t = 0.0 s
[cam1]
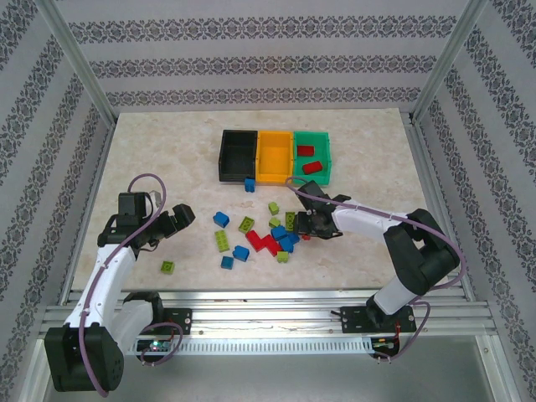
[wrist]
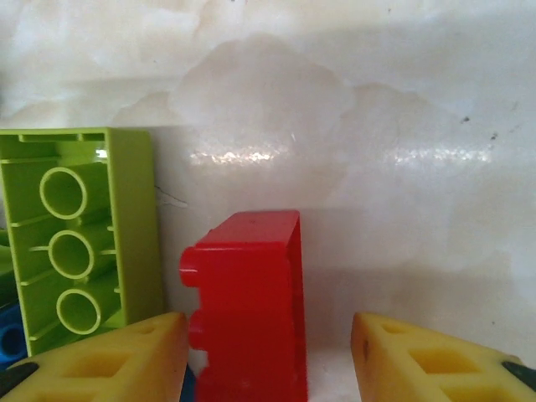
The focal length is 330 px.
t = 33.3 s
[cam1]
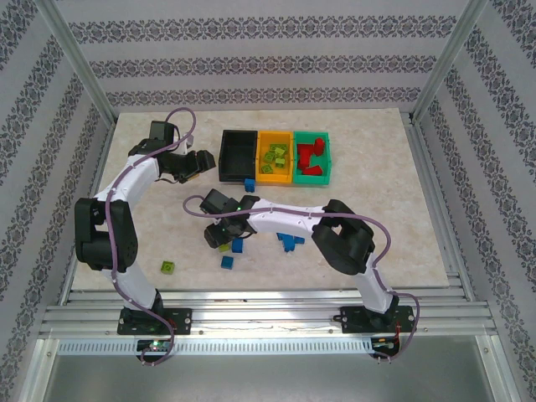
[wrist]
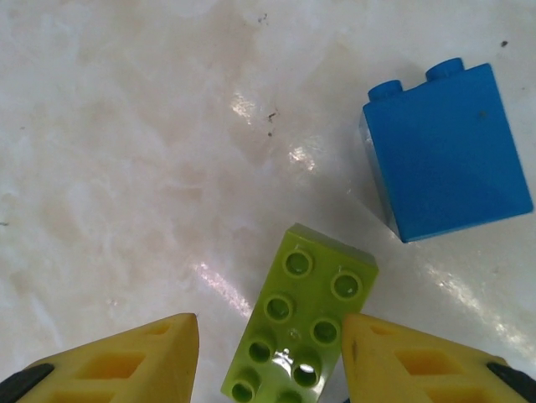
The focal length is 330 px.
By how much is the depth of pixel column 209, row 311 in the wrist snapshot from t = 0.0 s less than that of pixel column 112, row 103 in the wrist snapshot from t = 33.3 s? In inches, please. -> 2.7
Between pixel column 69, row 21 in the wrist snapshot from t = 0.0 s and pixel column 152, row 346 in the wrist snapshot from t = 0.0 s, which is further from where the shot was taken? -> pixel column 69, row 21 in the wrist snapshot from t = 0.0 s
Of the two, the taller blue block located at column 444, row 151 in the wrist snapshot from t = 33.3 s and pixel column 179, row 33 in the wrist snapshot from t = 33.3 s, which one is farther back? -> pixel column 179, row 33 in the wrist snapshot from t = 33.3 s
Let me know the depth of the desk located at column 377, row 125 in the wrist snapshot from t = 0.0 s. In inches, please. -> 3.4
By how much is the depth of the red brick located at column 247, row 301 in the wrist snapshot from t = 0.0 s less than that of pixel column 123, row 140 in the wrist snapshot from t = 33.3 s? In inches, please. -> 2.8
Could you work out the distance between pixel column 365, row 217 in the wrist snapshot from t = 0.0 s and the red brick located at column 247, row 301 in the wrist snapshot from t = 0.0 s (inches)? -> 1.7
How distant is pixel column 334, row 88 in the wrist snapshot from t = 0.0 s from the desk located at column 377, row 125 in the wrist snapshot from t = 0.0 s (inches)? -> 0.6
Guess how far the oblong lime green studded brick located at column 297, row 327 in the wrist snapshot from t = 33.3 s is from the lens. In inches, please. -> 4.2
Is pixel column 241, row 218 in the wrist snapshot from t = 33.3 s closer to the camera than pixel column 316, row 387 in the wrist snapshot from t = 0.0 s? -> no
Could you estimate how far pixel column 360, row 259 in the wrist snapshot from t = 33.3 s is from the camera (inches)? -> 4.0
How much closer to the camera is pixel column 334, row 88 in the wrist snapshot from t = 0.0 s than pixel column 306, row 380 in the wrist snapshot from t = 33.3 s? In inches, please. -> 0.9
